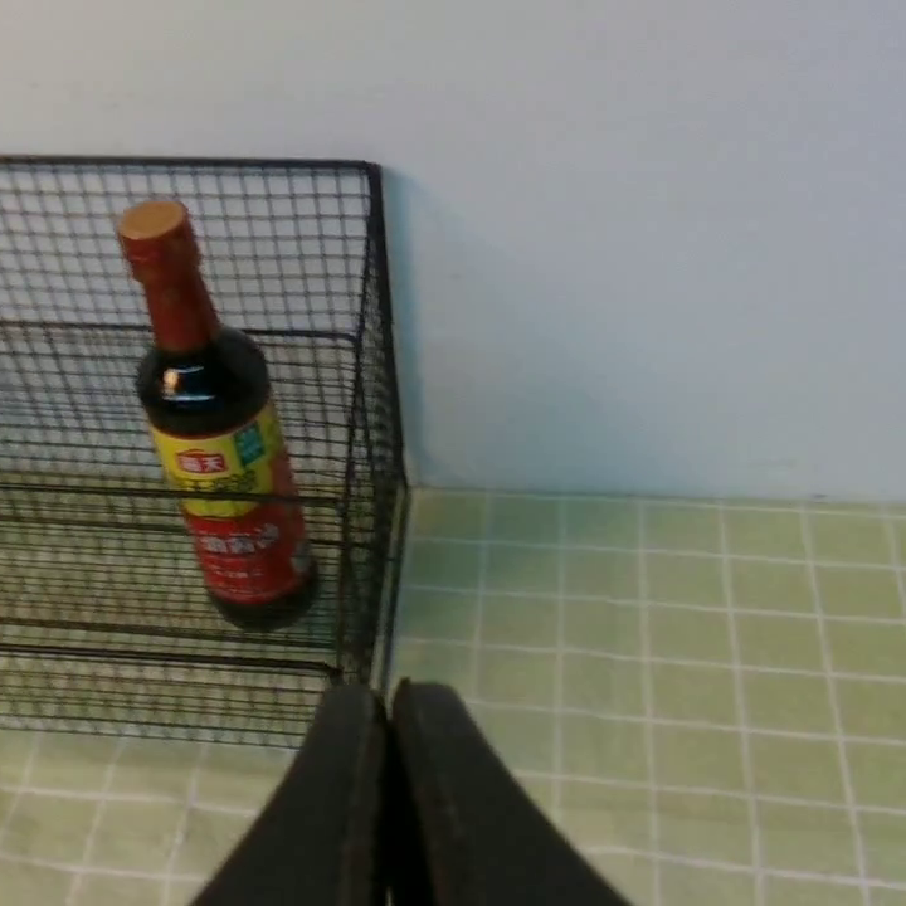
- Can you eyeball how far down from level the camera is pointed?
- 43°
